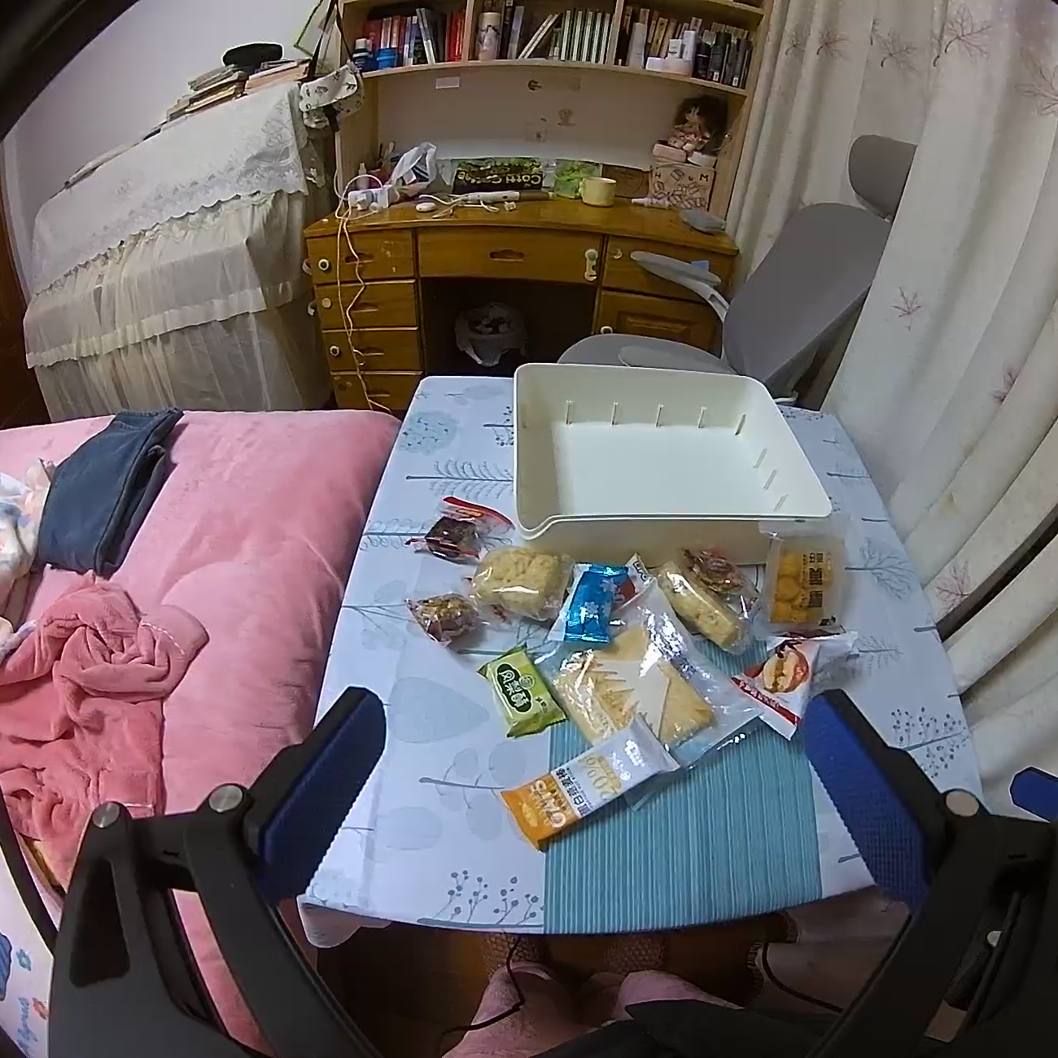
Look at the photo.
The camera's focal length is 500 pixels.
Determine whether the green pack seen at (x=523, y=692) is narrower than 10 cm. Yes
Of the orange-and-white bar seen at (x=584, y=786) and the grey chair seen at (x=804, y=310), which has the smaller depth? orange-and-white bar
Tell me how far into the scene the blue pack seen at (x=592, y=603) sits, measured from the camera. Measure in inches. 16.4
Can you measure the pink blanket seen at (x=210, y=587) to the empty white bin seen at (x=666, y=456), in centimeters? 67.3
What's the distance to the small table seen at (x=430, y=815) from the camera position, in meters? 0.341
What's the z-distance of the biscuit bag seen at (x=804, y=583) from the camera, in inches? 17.6
